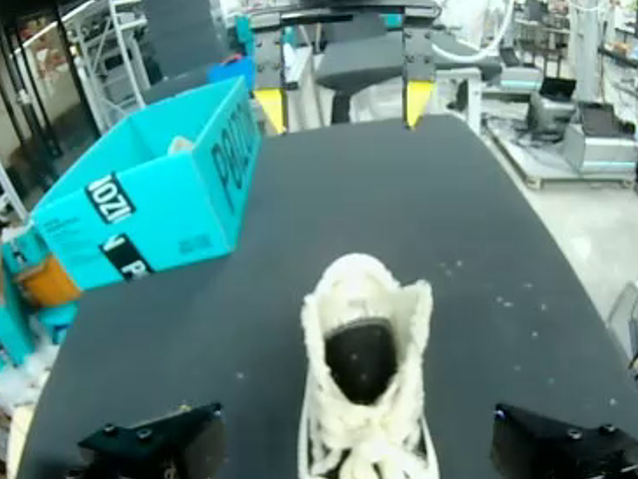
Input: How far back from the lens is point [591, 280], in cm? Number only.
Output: 117.0
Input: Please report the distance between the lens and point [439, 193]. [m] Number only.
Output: 0.512
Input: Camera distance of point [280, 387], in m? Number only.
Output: 0.317
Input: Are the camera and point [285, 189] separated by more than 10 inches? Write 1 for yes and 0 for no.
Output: 1
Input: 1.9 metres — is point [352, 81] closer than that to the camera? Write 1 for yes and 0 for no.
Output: 1
